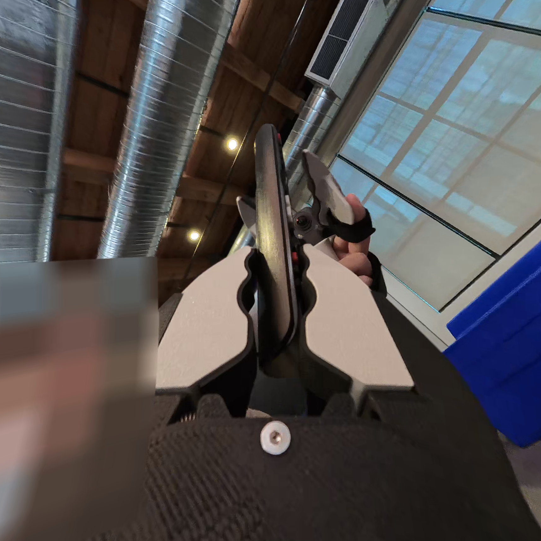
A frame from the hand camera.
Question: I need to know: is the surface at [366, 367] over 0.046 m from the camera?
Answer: yes

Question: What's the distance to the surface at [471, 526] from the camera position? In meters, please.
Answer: 0.04 m

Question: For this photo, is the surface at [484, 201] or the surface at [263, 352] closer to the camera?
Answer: the surface at [263, 352]

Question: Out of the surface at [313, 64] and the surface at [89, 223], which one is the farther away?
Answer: the surface at [89, 223]

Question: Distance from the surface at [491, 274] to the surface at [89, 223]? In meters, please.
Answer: 3.78 m

